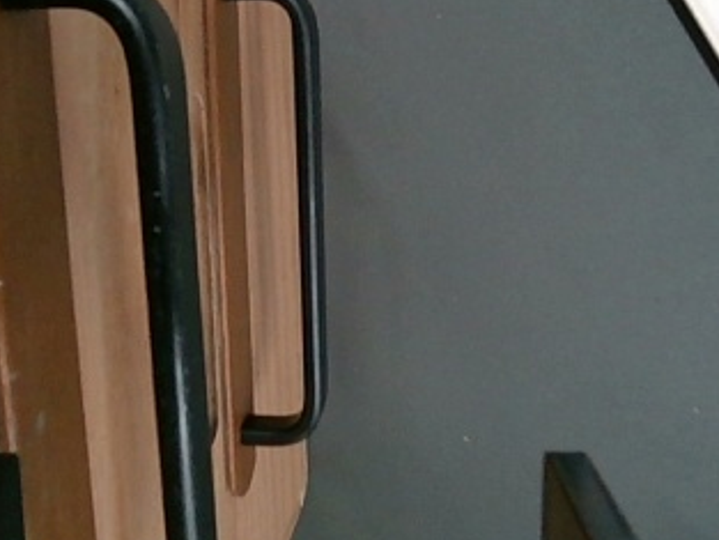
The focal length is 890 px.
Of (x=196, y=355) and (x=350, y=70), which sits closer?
(x=196, y=355)

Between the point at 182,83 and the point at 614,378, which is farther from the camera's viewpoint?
the point at 614,378

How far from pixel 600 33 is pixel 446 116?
8.0cm

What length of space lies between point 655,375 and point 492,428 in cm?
8.5

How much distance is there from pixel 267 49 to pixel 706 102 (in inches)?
8.06

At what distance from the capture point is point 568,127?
417 mm

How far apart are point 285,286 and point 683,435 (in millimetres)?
217

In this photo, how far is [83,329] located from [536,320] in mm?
292

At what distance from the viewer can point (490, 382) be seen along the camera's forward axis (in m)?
0.46

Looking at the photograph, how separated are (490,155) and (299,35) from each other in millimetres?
159

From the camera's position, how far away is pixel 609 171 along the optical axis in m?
0.42

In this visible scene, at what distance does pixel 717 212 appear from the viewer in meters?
0.42

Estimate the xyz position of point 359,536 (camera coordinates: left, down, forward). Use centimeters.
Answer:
(0.1, 14.3, 49.8)

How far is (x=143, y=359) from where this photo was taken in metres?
0.23

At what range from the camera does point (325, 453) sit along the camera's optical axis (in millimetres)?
487

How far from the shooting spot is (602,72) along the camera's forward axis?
16.03 inches

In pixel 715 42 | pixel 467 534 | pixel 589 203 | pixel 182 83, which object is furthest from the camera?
pixel 467 534

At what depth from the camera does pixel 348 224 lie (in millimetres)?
446

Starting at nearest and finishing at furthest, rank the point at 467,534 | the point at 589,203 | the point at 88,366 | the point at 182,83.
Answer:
1. the point at 182,83
2. the point at 88,366
3. the point at 589,203
4. the point at 467,534

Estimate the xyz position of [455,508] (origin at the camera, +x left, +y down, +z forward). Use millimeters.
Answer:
(-50, 124, 485)

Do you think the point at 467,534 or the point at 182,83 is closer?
the point at 182,83

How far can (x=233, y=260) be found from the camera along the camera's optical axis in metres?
0.31

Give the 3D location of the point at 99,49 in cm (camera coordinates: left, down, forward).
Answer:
(6.1, -5.1, 20.0)
